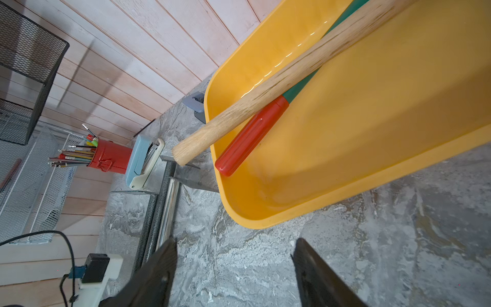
I'm about to grab the red grip. How wide is it? Give it in inches. Use a full sentence.
Answer:
The real-world width of the red grip is close to 1.0 in.
Where along the depth axis is the red grip, counting from the camera? Give it in inches. Use a full sentence.
Answer:
The distance between the camera and the red grip comes out to 8.0 in.
The red grip — how long is it? Give it in inches. Use a full sentence.
Answer:
The span of the red grip along its longest direction is 4.4 in.
